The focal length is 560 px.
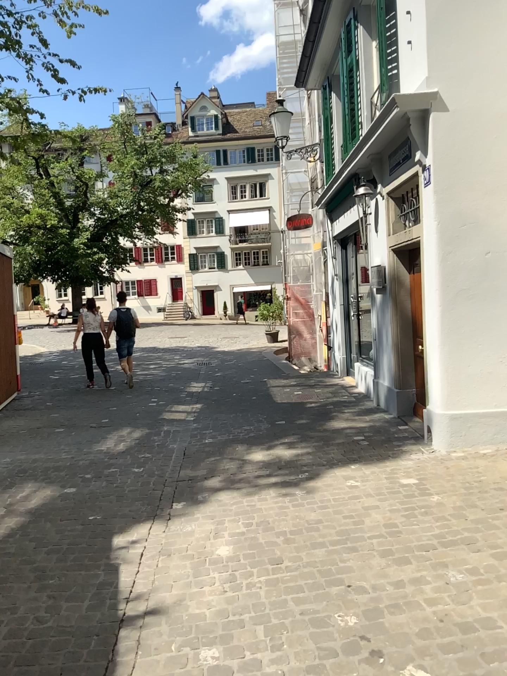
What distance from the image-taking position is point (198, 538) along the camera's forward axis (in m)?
3.42

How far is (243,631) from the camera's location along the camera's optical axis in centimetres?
242

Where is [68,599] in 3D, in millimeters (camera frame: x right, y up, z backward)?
(-939, -1330, -2811)

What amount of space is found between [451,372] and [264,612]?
2986 millimetres

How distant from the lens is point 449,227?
4.80 m

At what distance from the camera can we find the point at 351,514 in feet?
11.5

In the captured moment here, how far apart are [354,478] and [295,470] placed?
1.78ft

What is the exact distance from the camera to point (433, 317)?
4.89 meters

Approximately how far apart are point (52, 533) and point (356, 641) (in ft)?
7.15

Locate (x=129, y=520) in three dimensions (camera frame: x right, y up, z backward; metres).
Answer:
(-0.86, -1.26, -3.81)

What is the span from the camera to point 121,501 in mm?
4160

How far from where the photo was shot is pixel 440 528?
319cm

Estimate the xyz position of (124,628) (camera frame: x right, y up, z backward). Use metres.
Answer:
(-0.60, -1.34, -2.55)

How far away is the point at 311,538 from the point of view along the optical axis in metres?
3.24

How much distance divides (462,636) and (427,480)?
1837mm

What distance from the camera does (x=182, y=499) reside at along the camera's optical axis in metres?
4.16
